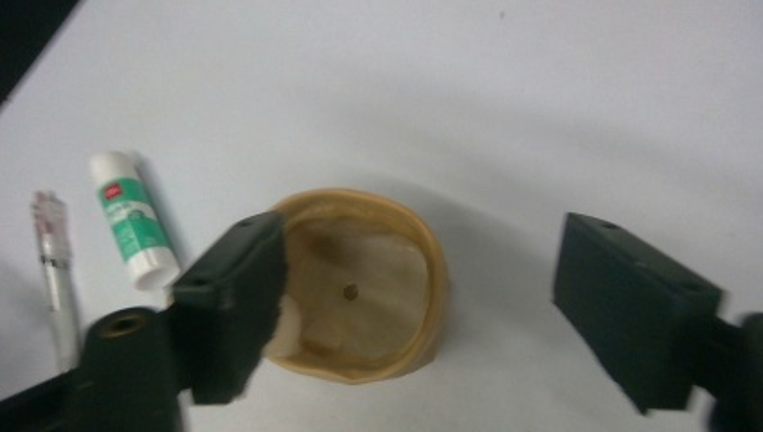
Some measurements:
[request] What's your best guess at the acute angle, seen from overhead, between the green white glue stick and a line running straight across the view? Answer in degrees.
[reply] 58 deg
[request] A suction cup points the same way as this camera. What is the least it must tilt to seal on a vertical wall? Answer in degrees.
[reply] 68 deg
